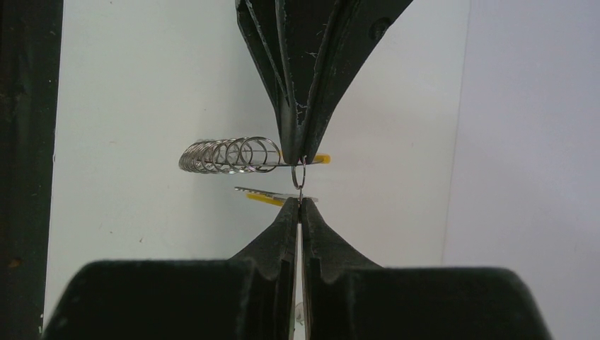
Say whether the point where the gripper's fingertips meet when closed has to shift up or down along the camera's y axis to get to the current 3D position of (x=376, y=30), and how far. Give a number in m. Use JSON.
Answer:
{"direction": "up", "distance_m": 0.067}

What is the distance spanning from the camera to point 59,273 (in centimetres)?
25.1

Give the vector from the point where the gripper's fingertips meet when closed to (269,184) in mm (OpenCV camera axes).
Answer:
(-39, 1, 227)

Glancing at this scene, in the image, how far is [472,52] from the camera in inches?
26.03

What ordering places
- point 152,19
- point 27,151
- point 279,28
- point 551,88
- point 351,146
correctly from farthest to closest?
point 551,88
point 351,146
point 152,19
point 27,151
point 279,28

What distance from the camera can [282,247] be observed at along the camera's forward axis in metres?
0.087

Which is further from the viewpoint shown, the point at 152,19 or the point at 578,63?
the point at 578,63

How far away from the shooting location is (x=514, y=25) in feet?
1.975

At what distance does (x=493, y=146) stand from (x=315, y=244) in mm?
661

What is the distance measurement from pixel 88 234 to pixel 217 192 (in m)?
0.121

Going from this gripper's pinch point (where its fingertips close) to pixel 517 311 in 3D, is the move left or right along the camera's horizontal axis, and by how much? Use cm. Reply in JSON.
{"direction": "right", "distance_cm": 2.4}

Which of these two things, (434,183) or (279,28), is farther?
(434,183)

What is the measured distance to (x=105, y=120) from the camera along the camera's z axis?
26.3 centimetres

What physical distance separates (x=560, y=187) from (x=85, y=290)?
69.5 cm

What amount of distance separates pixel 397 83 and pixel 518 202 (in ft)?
1.098

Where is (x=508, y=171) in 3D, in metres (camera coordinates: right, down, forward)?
(0.407, 0.002, 0.598)

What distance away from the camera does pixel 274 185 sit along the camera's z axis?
1.248 ft

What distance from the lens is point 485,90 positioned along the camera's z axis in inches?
25.15

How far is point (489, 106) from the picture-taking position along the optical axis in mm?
631

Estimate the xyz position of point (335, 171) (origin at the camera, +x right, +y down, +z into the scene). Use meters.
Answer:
(0.048, 0.002, 0.448)

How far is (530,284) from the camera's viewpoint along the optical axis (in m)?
0.560

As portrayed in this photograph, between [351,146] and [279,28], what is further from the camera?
[351,146]

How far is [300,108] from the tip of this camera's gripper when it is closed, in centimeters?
4.8

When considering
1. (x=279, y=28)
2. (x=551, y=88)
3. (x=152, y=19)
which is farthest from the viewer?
(x=551, y=88)

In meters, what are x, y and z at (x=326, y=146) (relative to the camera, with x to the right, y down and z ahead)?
(0.034, -0.033, 0.432)

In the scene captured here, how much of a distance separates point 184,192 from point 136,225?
0.175 ft
